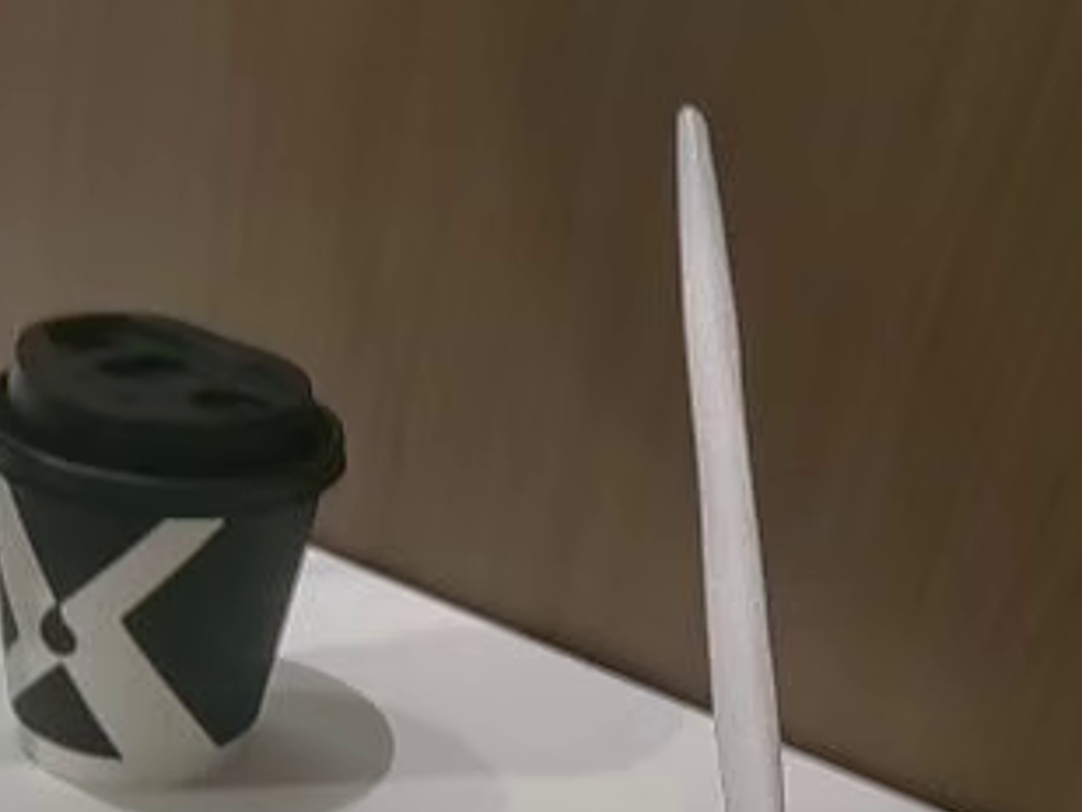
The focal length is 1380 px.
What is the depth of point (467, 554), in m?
0.51
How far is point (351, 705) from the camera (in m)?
0.43
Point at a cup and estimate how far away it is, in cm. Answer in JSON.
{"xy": [159, 453], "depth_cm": 31.7}
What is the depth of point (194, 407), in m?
0.33
